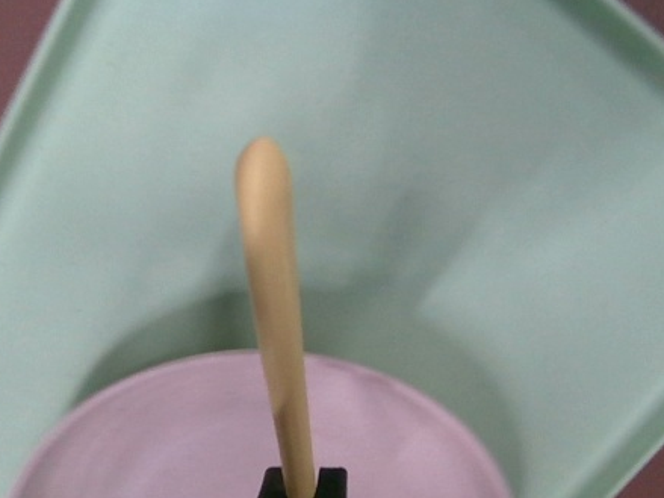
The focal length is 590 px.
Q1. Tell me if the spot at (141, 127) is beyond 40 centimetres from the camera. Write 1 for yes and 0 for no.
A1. 0

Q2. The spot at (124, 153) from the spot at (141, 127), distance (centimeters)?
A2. 1.0

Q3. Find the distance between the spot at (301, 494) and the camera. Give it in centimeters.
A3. 13.8

